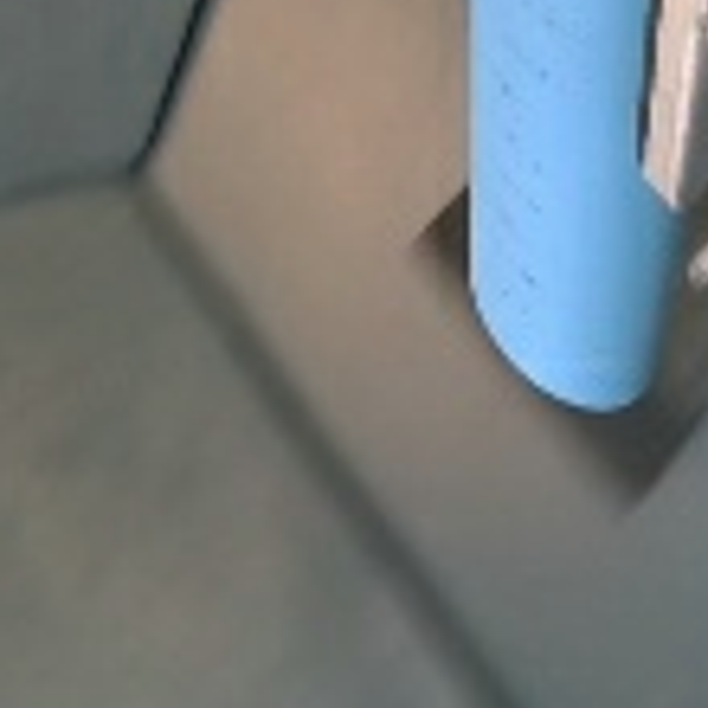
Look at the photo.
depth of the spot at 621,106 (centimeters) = 13.5
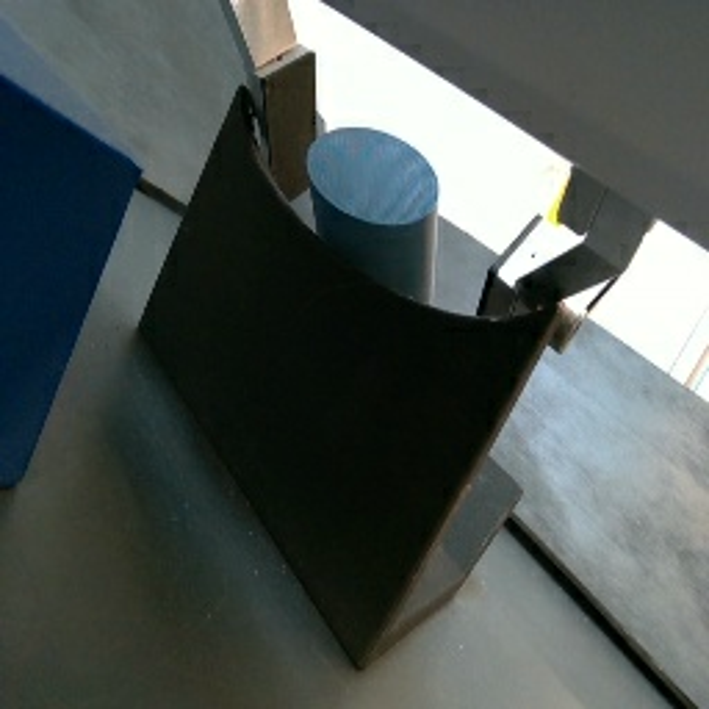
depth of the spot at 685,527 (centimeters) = 29.3
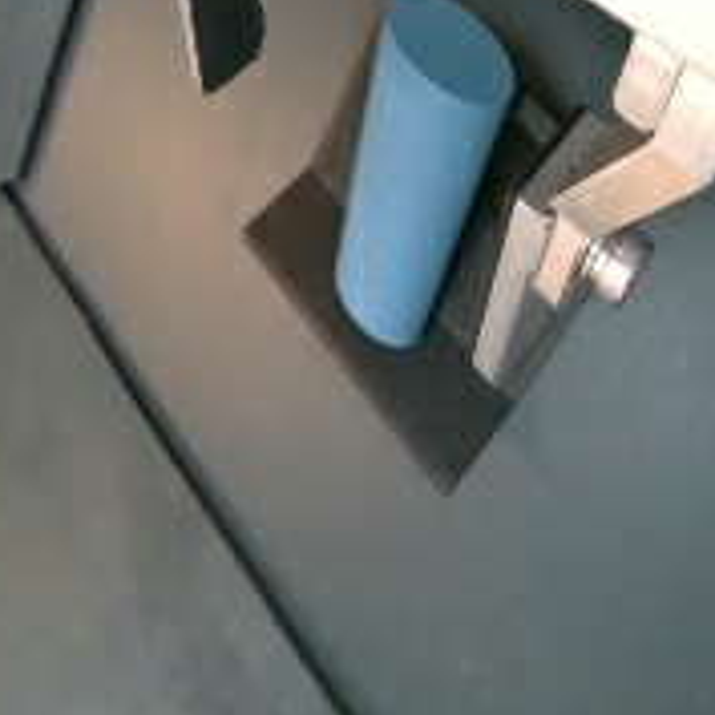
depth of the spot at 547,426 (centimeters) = 26.0
